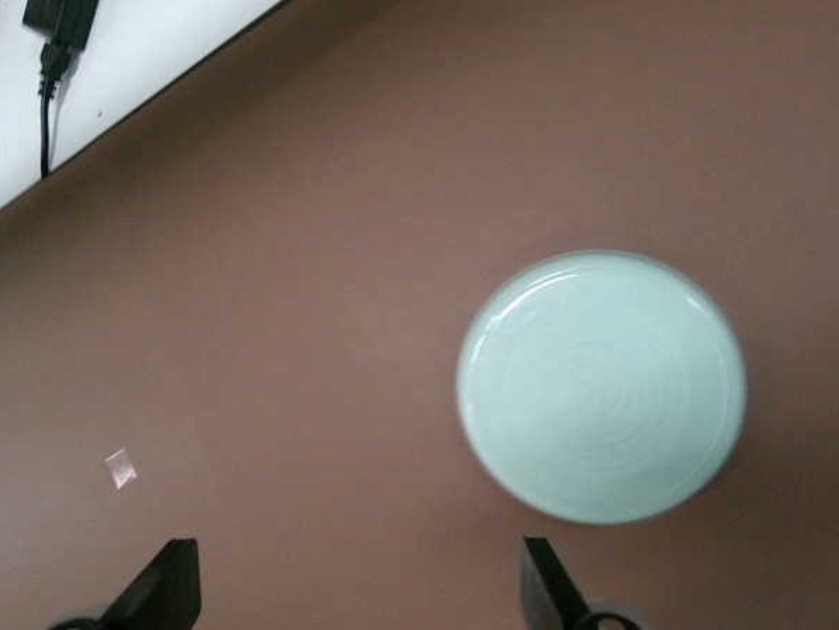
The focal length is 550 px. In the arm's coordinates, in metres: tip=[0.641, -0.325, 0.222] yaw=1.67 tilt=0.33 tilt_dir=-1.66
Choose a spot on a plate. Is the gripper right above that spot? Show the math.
Plate: pixel (603, 369)
Going straight down, the gripper lands at: (479, 427)
Offset right in the picture ~ 0.078 m
Offset up in the picture ~ 0.038 m
Picture right, in the arm's axes = (cos(yaw), sin(yaw)) = (cos(1.67), sin(1.67)) = (-0.099, 0.995)
Picture up, in the arm's axes = (-sin(yaw), cos(yaw)) = (-0.995, -0.099)
Move = offset right * picture right + offset up * picture up = 0.078 * (-0.099, 0.995) + 0.038 * (-0.995, -0.099) = (-0.046, 0.074) m
Goal = tip + move = (0.641, -0.325) + (-0.046, 0.074) = (0.595, -0.251) m
Distance to move = sqrt((-0.046)**2 + 0.074**2) = 0.087 m
Lined up (within 0.02 m)? 0.087 >= 0.02, so no
